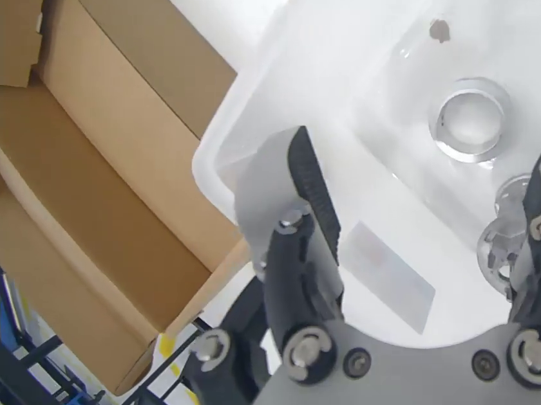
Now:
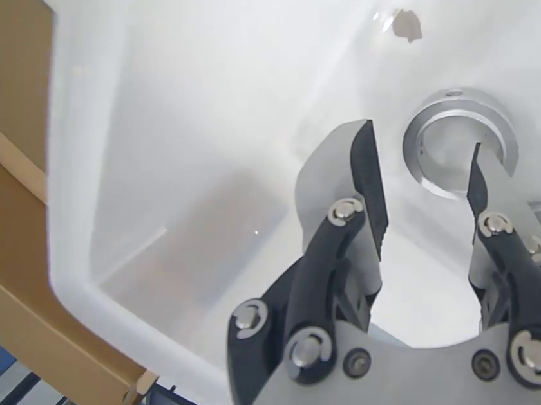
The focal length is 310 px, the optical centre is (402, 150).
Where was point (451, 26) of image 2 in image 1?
[469, 32]
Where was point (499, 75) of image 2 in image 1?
[502, 68]
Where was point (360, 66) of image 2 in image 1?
[403, 57]
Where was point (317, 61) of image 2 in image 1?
[373, 52]
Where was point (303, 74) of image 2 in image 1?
[361, 62]
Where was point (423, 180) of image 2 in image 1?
[442, 142]
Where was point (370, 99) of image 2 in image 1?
[408, 82]
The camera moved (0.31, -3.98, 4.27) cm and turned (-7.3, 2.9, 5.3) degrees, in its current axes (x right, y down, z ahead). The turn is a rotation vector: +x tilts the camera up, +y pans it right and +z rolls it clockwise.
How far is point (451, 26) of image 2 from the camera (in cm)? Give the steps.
Same point in image 1: (469, 32)
Lens distortion: small
Corrected for the turn = (469, 32) rotated by (7.3, -2.9, -5.3) degrees = (443, -20)
Parallax in y = -20 - 26 = -46 px
Pixels from centre = -20 - 150 = -170 px
Depth = (focal length * move down - pixels from centre * move ahead) / parallax = (310 * (-3.98) - (-170) * 4.27) / (-46) = (-1233.8 - (-725.9)) / (-46) = -507.9 / (-46) = 11.0 cm
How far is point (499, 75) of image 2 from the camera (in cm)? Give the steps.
Same point in image 1: (502, 68)
Lens distortion: small
Corrected for the turn = (502, 68) rotated by (7.3, -2.9, -5.3) degrees = (479, 17)
Parallax in y = 17 - 75 = -58 px
Pixels from centre = 17 - 150 = -133 px
Depth = (focal length * move down - pixels from centre * move ahead) / parallax = (310 * (-3.98) - (-133) * 4.27) / (-58) = (-1233.8 - (-567.91)) / (-58) = -665.89 / (-58) = 11.5 cm
